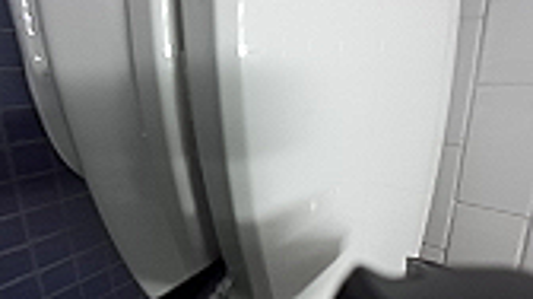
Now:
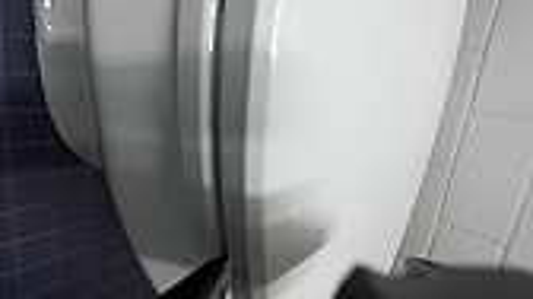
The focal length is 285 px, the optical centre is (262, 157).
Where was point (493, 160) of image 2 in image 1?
[506, 132]
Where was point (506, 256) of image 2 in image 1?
[531, 228]
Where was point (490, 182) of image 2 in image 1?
[505, 155]
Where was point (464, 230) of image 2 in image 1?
[484, 207]
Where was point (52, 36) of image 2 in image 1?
[39, 65]
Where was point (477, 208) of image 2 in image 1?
[495, 183]
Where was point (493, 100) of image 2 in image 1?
[499, 68]
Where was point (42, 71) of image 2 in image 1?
[36, 101]
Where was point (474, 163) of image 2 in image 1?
[486, 137]
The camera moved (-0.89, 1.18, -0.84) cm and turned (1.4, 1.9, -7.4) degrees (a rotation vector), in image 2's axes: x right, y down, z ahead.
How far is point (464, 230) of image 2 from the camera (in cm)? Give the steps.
In image 1: (484, 207)
Lens distortion: small
With the camera's turn undone = (484, 207) rotated by (-1.4, -1.9, 7.4) degrees = (462, 240)
Shift in y = 240 - 230 = 10 px
Pixels from centre = 240 - 157 = 83 px
Depth = (focal length * move down - pixels from centre * move ahead) / shift = (285 * 1.18 - 83 * (-0.84)) / 10 = (336.3 - (-69.72)) / 10 = 406.02 / 10 = 40.6 cm
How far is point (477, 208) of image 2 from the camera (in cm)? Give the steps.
In image 1: (495, 183)
Lens distortion: small
With the camera's turn undone = (495, 183) rotated by (-1.4, -1.9, 7.4) degrees = (475, 218)
Shift in y = 218 - 208 = 10 px
Pixels from centre = 218 - 157 = 61 px
Depth = (focal length * move down - pixels from centre * move ahead) / shift = (285 * 1.18 - 61 * (-0.84)) / 10 = (336.3 - (-51.24)) / 10 = 387.54 / 10 = 38.8 cm
